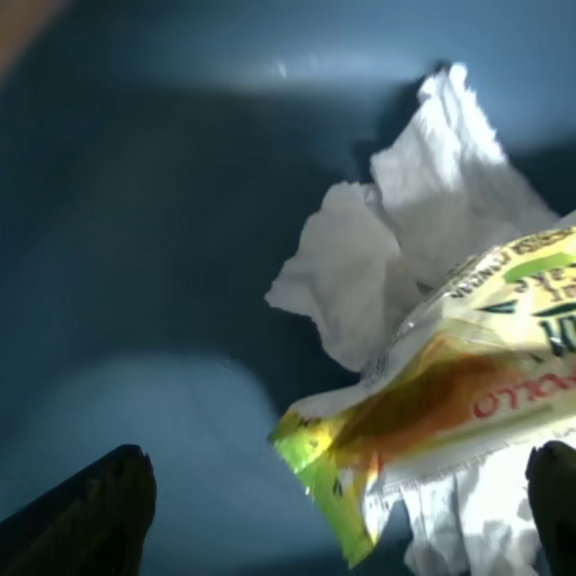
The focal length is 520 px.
Drag the white napkin at (448, 205) horizontally toward the nearest side edge of the frame. Which of its sides is at the back, right or left?
=> left
To keep a napkin apart from the bowl at (181, 117), which side of the photo, left or right, should it be placed on?
=> right
